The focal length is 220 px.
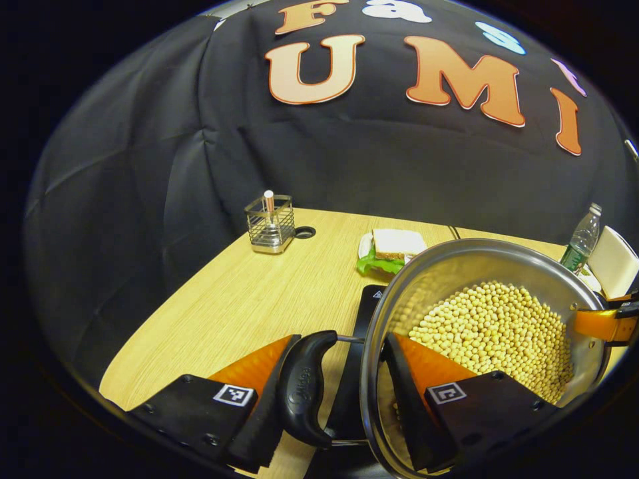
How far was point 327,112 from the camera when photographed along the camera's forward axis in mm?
479

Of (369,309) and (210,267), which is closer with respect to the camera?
(369,309)

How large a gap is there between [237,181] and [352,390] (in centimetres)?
71.6

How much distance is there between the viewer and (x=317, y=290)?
0.307 metres

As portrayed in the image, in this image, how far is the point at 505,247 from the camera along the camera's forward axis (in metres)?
0.162

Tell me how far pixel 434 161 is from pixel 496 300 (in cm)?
45.3

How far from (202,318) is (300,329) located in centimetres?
14.0

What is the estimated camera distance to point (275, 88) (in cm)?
46.1

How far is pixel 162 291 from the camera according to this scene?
1.597 ft

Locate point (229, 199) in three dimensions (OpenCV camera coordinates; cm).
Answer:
(-31.0, -15.4, 67.1)

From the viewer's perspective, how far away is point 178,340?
200 millimetres

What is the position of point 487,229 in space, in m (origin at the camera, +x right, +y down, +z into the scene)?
(0.511, -0.037, 0.495)

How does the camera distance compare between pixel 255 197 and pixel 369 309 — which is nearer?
pixel 369 309

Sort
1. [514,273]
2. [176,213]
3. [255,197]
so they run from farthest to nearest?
[255,197] → [176,213] → [514,273]

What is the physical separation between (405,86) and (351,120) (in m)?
0.187

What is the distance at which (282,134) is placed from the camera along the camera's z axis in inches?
22.16

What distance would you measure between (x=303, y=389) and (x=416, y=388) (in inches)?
2.04

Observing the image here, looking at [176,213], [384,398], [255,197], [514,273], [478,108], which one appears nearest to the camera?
[384,398]

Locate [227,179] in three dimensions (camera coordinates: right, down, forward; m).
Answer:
(-0.311, -0.226, 0.639)

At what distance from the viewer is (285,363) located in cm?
9.7

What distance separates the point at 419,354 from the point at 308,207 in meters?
0.638

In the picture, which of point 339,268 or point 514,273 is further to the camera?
point 339,268

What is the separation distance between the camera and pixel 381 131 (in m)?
0.467
